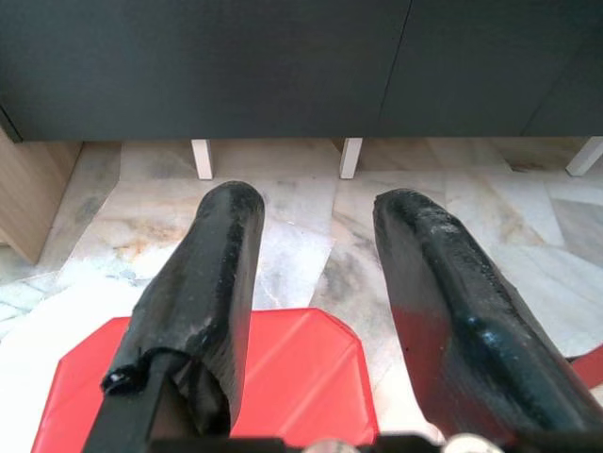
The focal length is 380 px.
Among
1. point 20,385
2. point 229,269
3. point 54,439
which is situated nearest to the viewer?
point 229,269

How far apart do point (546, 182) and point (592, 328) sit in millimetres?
472

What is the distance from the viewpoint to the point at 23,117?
0.760 metres

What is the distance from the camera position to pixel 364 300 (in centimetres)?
86.1

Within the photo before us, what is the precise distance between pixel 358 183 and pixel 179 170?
1.691ft

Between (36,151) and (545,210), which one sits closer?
(36,151)

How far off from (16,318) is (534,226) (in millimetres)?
1269

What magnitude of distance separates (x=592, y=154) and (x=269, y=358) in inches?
47.51

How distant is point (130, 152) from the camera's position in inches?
43.98

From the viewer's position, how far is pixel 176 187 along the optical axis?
1044 millimetres

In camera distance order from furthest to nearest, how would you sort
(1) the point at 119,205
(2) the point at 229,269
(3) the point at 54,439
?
(1) the point at 119,205
(3) the point at 54,439
(2) the point at 229,269

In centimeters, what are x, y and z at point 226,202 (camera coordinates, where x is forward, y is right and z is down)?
(8.1, -1.5, -0.4)

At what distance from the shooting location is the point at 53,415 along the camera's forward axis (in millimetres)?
292

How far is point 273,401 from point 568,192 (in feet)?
3.863

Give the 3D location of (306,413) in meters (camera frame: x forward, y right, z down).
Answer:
(0.301, 0.007, 0.155)

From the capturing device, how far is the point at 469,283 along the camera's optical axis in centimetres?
6.0

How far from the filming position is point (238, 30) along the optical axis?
66.4cm

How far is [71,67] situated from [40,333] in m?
0.528

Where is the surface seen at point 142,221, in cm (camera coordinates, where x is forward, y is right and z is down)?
(96.4, -39.5, 0.1)

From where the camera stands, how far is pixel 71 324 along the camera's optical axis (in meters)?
0.785

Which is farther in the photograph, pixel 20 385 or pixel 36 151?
pixel 36 151

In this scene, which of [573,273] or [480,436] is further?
[573,273]

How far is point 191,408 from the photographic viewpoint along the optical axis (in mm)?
65
